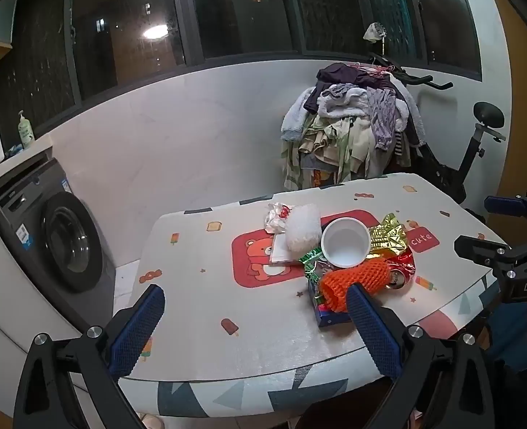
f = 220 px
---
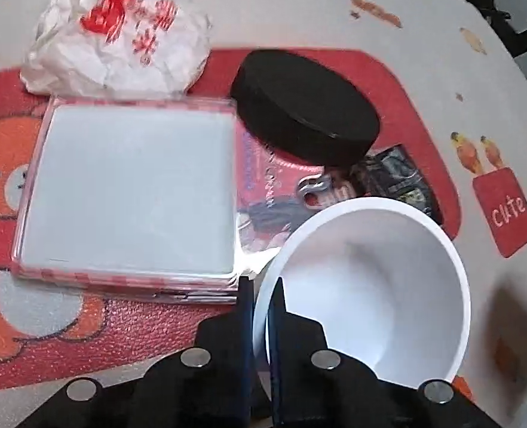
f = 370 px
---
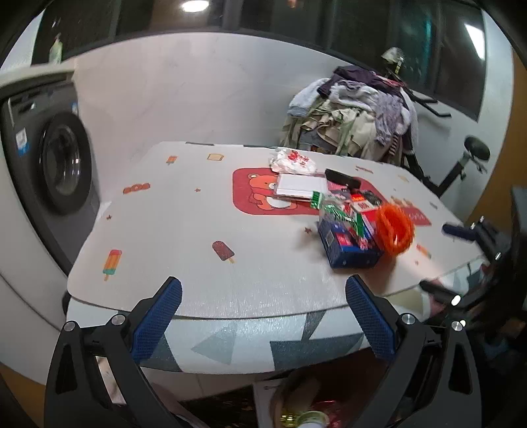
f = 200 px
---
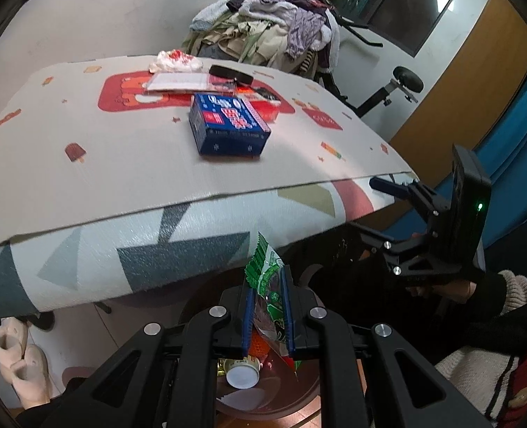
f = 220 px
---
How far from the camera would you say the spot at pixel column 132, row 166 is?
About 7.3 inches.
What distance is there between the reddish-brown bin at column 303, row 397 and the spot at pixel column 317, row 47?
About 47.4 inches.
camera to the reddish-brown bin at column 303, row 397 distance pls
About 9.3 inches.
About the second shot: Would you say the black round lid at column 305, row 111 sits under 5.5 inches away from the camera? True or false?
False.
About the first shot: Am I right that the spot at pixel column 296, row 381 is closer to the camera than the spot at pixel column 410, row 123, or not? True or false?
True.
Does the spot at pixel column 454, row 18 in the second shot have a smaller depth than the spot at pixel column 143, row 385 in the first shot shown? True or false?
False.
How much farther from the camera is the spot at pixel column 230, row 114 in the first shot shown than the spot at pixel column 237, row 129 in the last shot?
36.5 inches.
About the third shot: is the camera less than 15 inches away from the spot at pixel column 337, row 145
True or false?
False.
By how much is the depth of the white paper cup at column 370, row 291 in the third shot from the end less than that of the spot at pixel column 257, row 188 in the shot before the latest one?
10.1 inches.
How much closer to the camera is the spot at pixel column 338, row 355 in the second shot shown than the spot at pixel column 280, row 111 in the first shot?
45.7 inches.
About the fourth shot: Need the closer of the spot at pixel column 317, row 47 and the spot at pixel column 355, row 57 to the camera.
The spot at pixel column 317, row 47.
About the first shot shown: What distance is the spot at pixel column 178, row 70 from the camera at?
About 38.7 inches.
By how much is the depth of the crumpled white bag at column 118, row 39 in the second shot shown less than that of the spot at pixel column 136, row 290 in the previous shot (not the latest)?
1.2 inches.
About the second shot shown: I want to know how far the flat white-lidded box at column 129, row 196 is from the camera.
About 6.6 inches.
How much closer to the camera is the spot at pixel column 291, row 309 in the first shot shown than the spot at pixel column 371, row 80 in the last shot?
31.6 inches.
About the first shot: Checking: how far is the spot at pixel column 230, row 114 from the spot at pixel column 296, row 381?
About 47.8 inches.
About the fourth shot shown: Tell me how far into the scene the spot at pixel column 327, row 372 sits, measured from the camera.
About 1.9 inches.
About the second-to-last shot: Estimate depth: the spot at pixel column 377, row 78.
About 31.7 inches.
